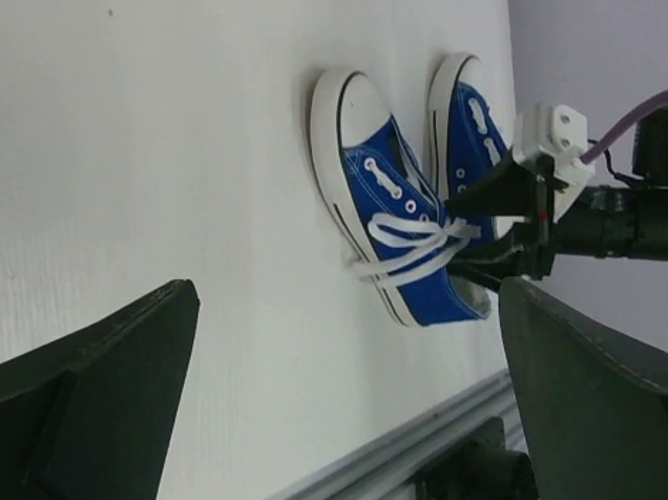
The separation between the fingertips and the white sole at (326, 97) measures 299 millimeters.
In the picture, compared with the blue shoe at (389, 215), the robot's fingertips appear lower.
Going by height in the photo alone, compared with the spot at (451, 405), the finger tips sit higher.
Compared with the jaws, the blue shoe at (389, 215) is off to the right.
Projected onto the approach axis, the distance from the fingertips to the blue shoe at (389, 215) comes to 198 millimeters.
